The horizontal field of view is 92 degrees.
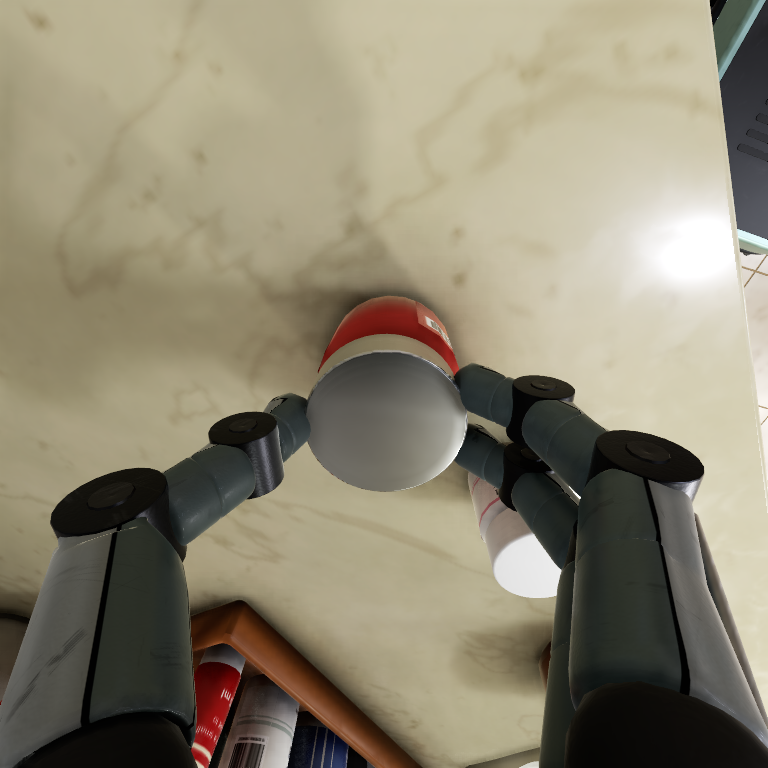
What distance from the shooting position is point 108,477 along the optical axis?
82 mm

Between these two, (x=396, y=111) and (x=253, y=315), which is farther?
(x=253, y=315)

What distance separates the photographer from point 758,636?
0.27 meters

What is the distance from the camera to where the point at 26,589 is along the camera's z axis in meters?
0.28

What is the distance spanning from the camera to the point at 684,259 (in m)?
0.16

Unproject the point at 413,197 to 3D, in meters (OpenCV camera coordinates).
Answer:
(0.012, -0.078, 0.154)

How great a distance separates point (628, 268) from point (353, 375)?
137 millimetres

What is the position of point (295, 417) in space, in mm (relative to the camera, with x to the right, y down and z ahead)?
(-28, 10, 115)

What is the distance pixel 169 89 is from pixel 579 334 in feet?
0.66

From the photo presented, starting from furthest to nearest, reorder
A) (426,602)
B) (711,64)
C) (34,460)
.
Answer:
(426,602) > (34,460) > (711,64)

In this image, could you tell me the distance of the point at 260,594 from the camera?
0.28 meters

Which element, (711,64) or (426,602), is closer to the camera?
(711,64)

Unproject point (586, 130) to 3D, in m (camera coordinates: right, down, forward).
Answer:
(0.078, -0.097, 0.141)

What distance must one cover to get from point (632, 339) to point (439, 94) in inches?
5.41

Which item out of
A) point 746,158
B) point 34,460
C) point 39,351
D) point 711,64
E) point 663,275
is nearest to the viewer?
point 711,64

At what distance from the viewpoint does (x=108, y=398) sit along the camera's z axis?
0.20 metres

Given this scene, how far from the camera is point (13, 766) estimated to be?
39 millimetres

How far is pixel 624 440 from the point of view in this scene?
75 millimetres

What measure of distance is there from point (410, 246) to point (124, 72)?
126mm

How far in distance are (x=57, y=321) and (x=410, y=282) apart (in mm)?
178

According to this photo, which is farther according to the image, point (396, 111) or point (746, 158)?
point (746, 158)

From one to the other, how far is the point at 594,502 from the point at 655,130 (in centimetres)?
15.5

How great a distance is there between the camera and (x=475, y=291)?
170 millimetres
